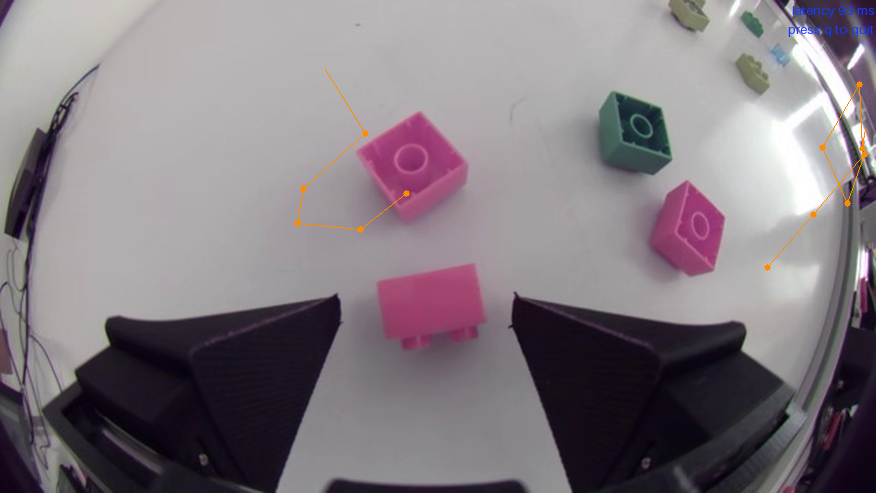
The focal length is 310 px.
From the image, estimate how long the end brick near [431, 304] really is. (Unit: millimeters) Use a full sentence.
Lengthwise, the end brick near [431, 304] comes in at around 30 millimetres.

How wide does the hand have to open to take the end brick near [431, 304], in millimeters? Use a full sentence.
The real width of the end brick near [431, 304] is roughly 19 millimetres.

